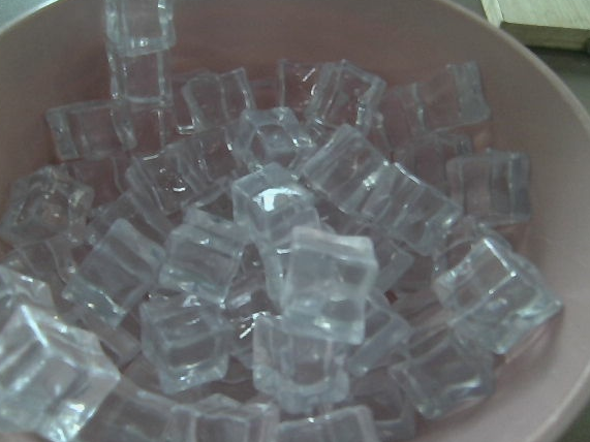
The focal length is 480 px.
Input: For this image, determine the depth of point 251,21. Reply in plain English.
Output: Point 251,21 lies at roughly 20.9 cm from the camera.
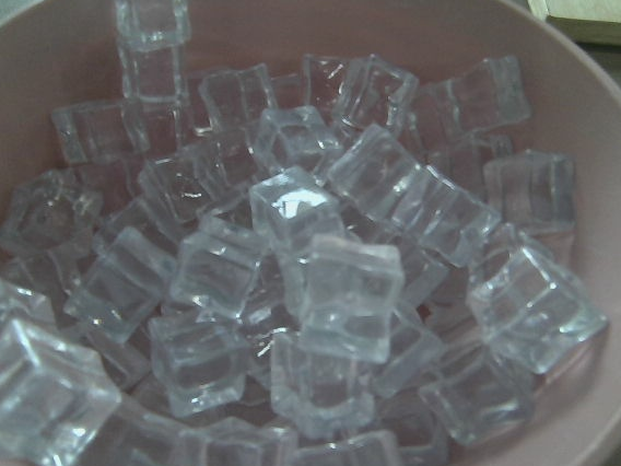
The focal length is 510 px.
Input: For this image, determine the depth of point 424,191. Reply in plain English.
Output: Point 424,191 lies at roughly 17.6 cm from the camera.
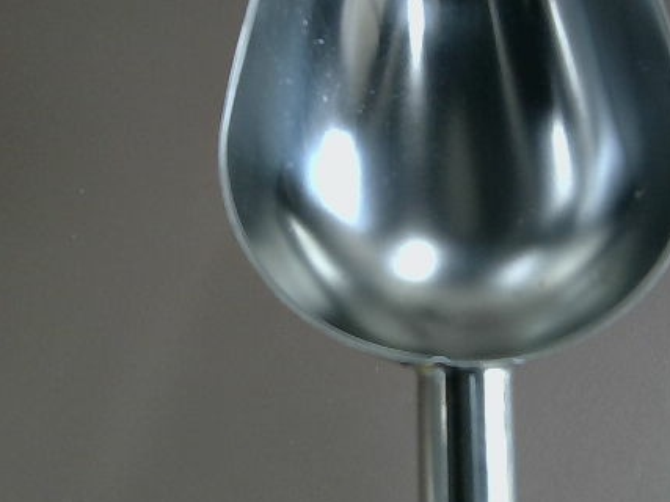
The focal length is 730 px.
Input: For this image, determine the depth of point 146,457. Reply in plain English.
Output: Point 146,457 lies at roughly 31.4 cm from the camera.
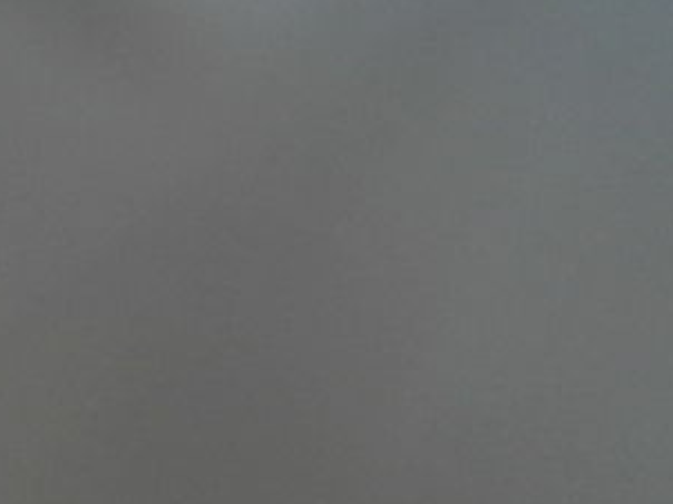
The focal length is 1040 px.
Input: For this image, determine the depth of point 609,344. Reply in plain English.
Output: Point 609,344 lies at roughly 34.3 cm from the camera.
